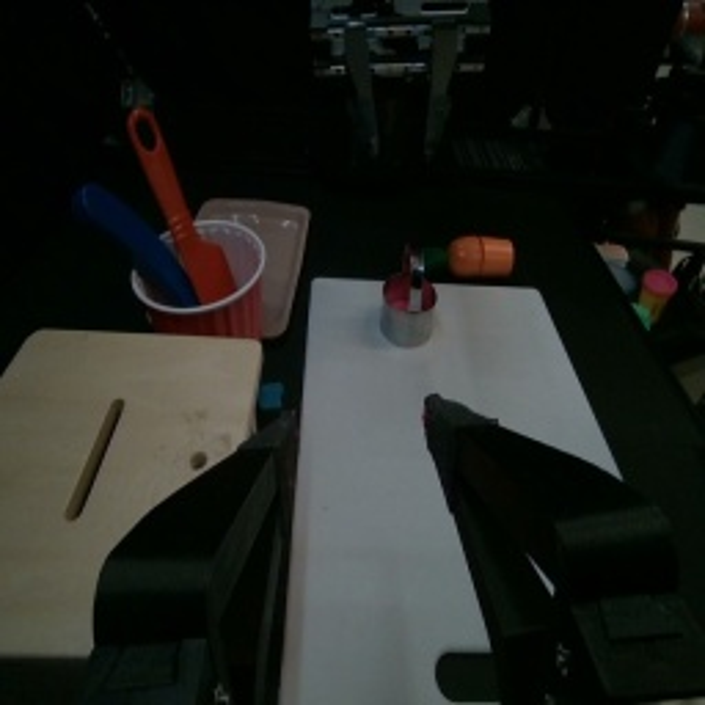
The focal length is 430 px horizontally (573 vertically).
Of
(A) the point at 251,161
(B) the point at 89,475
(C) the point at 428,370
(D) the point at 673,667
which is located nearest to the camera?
(D) the point at 673,667

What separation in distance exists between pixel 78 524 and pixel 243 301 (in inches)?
6.64

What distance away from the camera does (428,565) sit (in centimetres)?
31.1

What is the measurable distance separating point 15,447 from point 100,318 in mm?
260

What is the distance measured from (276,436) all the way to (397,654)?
0.658ft

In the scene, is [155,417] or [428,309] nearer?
[155,417]

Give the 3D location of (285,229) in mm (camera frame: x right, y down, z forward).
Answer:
(-93, -127, 568)

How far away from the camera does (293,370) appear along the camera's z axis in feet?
1.384

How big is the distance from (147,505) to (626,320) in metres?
0.537

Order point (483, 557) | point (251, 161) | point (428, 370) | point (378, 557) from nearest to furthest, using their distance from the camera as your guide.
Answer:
1. point (483, 557)
2. point (378, 557)
3. point (428, 370)
4. point (251, 161)

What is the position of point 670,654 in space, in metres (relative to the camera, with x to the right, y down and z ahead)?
(0.049, 0.034, 0.066)

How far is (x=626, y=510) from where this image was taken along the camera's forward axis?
0.075 meters

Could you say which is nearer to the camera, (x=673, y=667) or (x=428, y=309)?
(x=673, y=667)

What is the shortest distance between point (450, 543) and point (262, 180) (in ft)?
1.629

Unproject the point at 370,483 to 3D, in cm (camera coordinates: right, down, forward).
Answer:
(1.2, 7.6, 35.1)

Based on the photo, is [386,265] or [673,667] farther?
[386,265]

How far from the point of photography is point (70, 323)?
0.439 meters

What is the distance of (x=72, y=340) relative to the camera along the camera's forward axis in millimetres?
268

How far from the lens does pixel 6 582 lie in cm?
17.3

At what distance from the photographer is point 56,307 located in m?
0.455

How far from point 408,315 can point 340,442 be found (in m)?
0.129

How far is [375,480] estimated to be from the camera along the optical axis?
352 mm

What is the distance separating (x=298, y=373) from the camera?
420 mm
